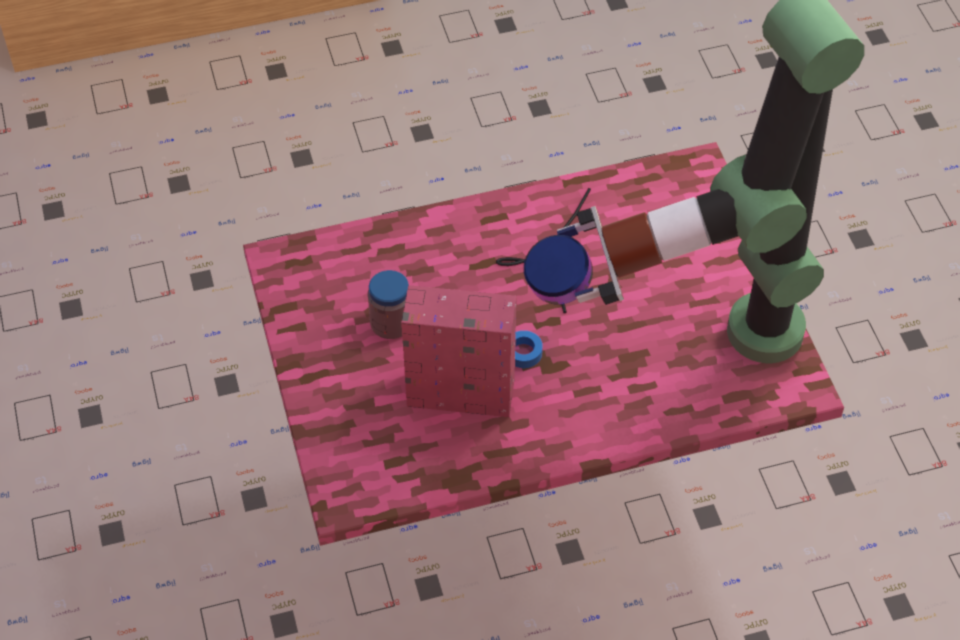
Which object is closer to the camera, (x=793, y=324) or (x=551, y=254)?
(x=551, y=254)

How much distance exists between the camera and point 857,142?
386.3 cm

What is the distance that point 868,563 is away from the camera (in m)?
3.253

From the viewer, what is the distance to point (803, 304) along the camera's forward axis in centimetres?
360.3

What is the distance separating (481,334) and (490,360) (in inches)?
2.37

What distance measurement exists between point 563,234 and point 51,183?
1.865 meters

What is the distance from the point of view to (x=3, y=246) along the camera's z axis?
3.695 metres

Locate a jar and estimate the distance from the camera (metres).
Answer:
(387, 303), 2.525 metres

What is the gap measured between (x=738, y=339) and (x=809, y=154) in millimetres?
411

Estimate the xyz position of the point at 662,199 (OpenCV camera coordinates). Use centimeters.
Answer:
(28.5, -18.8, 275.6)

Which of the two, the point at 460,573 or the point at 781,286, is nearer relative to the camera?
the point at 781,286

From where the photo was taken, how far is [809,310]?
11.792ft

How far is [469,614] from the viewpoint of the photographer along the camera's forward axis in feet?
10.476

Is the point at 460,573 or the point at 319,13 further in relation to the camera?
the point at 319,13

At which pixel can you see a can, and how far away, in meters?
[558, 269], 2.224 meters

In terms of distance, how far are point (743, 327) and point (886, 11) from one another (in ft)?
5.873

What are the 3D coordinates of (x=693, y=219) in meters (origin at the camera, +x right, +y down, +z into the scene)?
(0.265, -0.125, 2.184)

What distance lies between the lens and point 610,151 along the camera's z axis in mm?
3849

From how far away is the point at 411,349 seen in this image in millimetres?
2410
